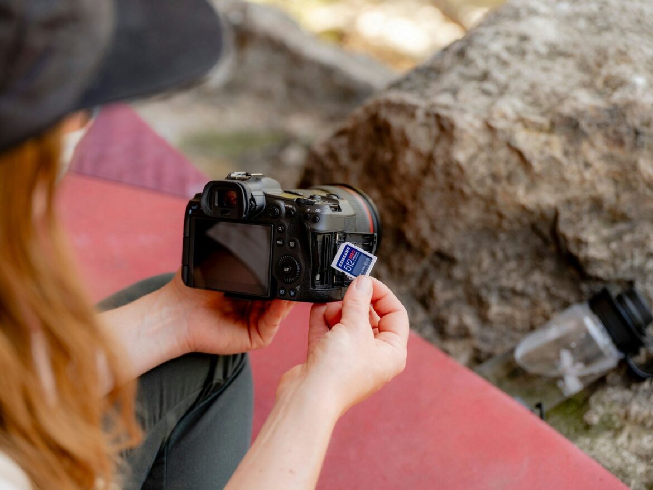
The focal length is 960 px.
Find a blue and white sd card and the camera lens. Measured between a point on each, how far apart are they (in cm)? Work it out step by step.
Blue and white sd card: pixel (353, 260), depth: about 67.9 cm
Camera lens: pixel (358, 207), depth: about 72.7 cm
Gap across the image: about 4.0 cm
Depth gap = 72.7 - 67.9 = 4.8 cm
Total distance = sqrt(gap across the image^2 + depth gap^2) = sqrt(4.0^2 + 4.8^2) = 6.2 cm
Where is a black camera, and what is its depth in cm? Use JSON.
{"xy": [273, 238], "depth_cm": 68.7}
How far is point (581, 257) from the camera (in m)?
0.91
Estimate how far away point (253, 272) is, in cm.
68.9
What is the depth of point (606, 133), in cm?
89.1
